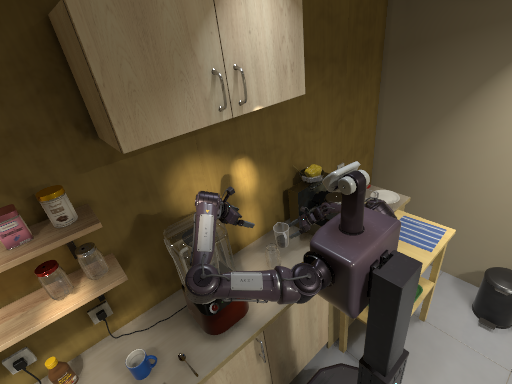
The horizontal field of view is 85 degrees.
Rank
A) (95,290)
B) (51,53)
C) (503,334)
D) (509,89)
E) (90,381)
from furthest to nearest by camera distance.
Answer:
1. (503,334)
2. (509,89)
3. (90,381)
4. (95,290)
5. (51,53)

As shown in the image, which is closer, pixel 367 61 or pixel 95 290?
pixel 95 290

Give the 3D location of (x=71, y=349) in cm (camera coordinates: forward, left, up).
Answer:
(125.6, 83.1, -70.9)

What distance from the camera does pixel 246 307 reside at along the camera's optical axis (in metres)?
1.342

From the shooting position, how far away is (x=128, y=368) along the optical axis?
111.0cm

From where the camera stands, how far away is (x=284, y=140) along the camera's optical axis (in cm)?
172.7

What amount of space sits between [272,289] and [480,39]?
1.982 meters

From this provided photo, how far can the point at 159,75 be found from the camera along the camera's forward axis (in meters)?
0.850

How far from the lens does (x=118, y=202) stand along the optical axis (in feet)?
3.899

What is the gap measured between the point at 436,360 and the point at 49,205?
2370 millimetres

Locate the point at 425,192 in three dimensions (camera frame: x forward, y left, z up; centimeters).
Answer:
(231.6, -140.8, -0.4)

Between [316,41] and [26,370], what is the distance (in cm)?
212.2

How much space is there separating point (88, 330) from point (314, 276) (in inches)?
44.01

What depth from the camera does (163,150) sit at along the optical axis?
1245 mm

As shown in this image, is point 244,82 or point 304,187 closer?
point 244,82

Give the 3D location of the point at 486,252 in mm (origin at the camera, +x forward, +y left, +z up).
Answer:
(2142, -1770, -465)

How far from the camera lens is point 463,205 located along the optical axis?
2132 millimetres

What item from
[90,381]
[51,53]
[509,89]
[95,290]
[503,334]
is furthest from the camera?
[503,334]

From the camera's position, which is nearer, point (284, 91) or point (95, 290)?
point (95, 290)

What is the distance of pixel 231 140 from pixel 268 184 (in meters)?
0.420

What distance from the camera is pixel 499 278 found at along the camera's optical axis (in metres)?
1.904

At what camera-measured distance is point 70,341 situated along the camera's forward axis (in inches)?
48.88

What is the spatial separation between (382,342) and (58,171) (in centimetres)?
127.7
